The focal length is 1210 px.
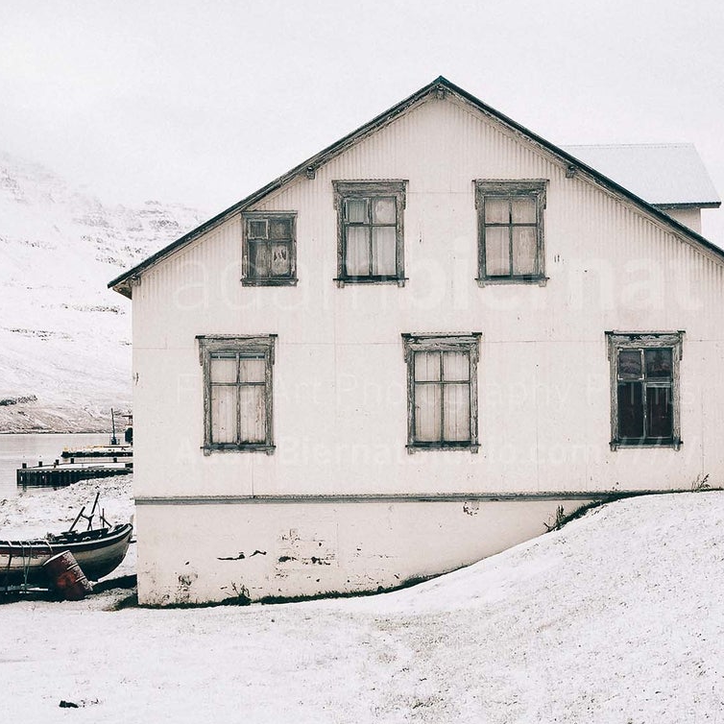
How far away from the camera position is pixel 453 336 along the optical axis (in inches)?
1038

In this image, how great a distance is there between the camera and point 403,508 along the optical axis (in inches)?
1045

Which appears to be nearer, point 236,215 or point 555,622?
point 555,622

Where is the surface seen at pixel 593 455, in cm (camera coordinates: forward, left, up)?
(2637, -504, -202)

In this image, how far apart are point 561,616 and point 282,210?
11864 mm

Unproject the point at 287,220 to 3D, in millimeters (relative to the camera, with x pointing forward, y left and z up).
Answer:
(26596, 1633, 3116)

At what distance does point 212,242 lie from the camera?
87.7 ft

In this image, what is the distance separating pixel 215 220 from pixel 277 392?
156 inches

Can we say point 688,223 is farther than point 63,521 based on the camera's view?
No

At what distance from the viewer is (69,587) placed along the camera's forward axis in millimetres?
29080

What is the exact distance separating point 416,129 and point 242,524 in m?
9.36

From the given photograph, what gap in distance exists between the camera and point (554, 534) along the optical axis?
2498 centimetres

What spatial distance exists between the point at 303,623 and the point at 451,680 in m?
6.13

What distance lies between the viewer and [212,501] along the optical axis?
87.9ft

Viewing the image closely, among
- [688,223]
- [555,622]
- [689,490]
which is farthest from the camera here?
[688,223]

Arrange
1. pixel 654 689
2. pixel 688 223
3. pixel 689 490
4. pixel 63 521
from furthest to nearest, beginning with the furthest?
1. pixel 63 521
2. pixel 688 223
3. pixel 689 490
4. pixel 654 689

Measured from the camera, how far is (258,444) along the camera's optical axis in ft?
87.6

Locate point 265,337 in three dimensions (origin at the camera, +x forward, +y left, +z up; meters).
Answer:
(26.59, 2.08, 0.55)

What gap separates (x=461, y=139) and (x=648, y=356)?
6.31 metres

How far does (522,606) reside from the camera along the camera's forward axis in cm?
2004

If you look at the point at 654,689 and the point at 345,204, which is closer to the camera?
the point at 654,689

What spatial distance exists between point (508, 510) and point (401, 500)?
2308mm

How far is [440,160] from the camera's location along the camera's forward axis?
86.5 ft
